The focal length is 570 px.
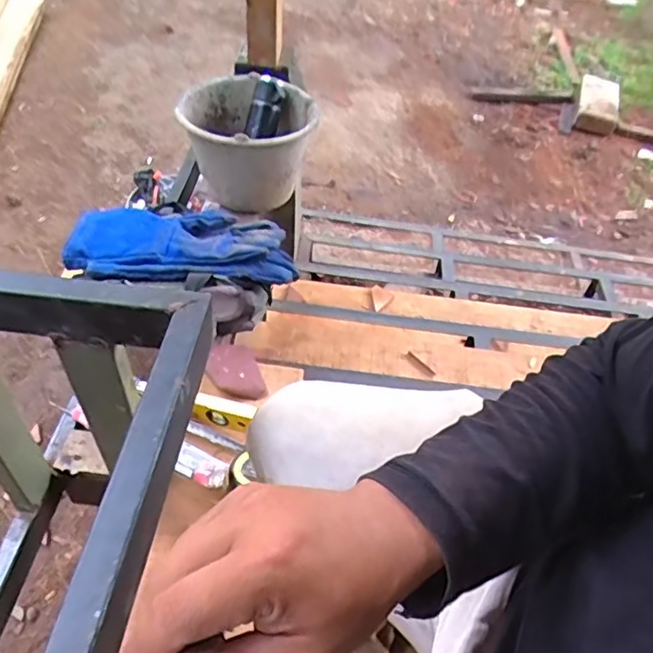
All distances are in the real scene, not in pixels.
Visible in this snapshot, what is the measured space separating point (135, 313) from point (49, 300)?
0.260ft

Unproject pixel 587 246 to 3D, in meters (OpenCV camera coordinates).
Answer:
(1.082, -0.332, 2.369)

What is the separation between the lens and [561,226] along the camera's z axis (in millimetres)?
2568

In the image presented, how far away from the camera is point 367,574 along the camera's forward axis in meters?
0.246

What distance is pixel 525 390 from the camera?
365mm

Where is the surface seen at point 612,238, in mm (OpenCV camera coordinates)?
(1230, -378, 2465)

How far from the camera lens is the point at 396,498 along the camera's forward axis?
0.930 feet

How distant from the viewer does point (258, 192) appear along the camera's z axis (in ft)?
3.872

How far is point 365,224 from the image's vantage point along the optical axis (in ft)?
7.452

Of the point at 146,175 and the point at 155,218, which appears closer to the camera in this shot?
the point at 155,218

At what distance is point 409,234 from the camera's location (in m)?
2.245

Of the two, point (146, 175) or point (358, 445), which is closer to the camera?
point (358, 445)

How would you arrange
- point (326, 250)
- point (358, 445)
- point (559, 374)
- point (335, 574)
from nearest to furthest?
point (335, 574)
point (559, 374)
point (358, 445)
point (326, 250)

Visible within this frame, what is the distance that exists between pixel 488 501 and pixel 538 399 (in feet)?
0.299

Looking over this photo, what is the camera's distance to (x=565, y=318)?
1.626m

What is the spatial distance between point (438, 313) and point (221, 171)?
2.458 feet

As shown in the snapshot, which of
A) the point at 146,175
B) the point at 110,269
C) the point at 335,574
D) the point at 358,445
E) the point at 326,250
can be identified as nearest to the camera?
the point at 335,574

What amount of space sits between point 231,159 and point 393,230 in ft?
4.027

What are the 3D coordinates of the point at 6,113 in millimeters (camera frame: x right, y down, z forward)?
(-1351, -901, 2418)

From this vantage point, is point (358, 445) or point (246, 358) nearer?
point (358, 445)

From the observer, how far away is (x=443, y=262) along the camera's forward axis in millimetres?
1992

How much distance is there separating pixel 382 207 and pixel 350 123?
2.136ft

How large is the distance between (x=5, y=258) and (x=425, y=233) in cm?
154.2
